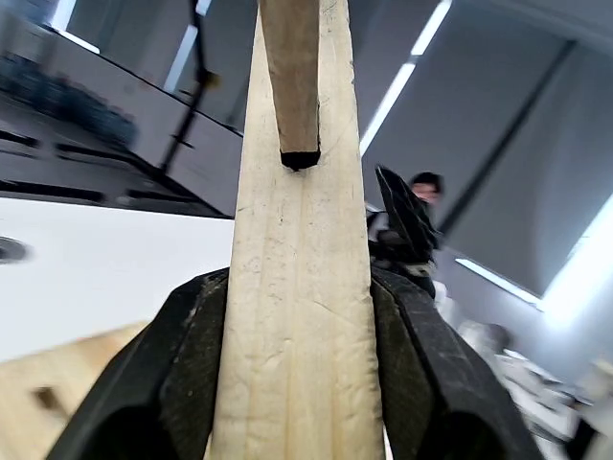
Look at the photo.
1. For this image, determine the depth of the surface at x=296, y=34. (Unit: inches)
About 2.4 inches
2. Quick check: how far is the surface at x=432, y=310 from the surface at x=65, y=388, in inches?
About 10.8 inches
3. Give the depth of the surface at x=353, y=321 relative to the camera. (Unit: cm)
About 7.6 centimeters
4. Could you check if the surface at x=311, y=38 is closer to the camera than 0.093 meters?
Yes
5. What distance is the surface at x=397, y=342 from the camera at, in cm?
About 6.3 centimeters
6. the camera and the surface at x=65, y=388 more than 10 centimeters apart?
Yes
